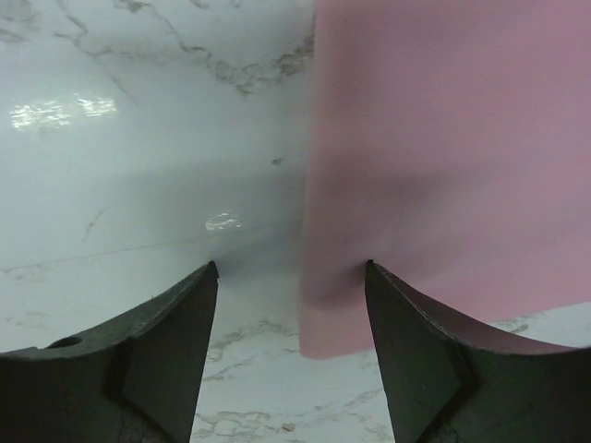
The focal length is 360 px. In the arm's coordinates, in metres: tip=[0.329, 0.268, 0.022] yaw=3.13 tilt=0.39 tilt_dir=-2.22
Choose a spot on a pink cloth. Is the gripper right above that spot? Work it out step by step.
Pink cloth: at (450, 171)
Where the gripper would land: (283, 258)
Error right in the image ≈ 0.067 m
Error up in the image ≈ 0.038 m
Image right, in the arm's axes = (cos(yaw), sin(yaw)) = (cos(3.13), sin(3.13)) = (-1.000, 0.012)
Image up, in the arm's axes = (-sin(yaw), cos(yaw)) = (-0.012, -1.000)
Move = error right × image right + error up × image up = 0.067 × (-1.000, 0.012) + 0.038 × (-0.012, -1.000) = (-0.067, -0.037) m
New position = tip + move = (0.329, 0.268) + (-0.067, -0.037) = (0.262, 0.231) m
Distance to move = √((-0.067)² + (-0.037)²) = 0.077 m
Lined up (within 0.02 m)? 0.077 ≥ 0.02, so no
